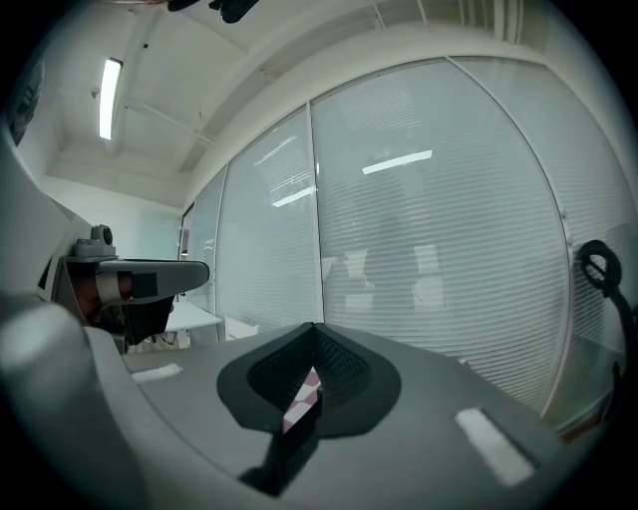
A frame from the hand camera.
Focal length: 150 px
Q: Tell me by how much the surface at x=223, y=151 is farther from the camera than the surface at x=436, y=138. Give it in cm.
A: Depth difference is 105.5 cm.
Q: If you measured from the camera, would the surface at x=441, y=309 or the surface at x=217, y=199 be closer?
A: The surface at x=441, y=309, it seems.
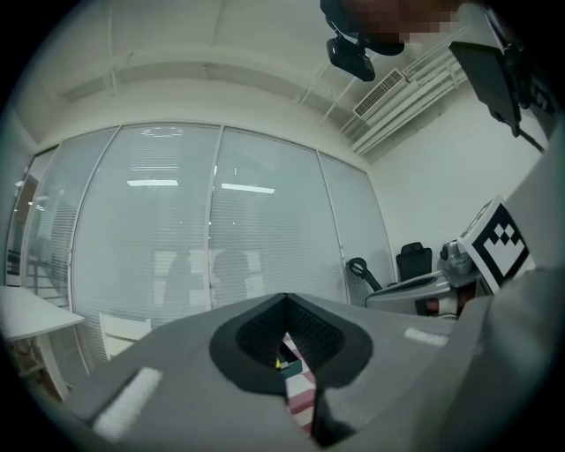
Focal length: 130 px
Q: If you measured from the camera, would the surface at x=221, y=154 or the surface at x=316, y=169 be closer?
A: The surface at x=221, y=154, it seems.
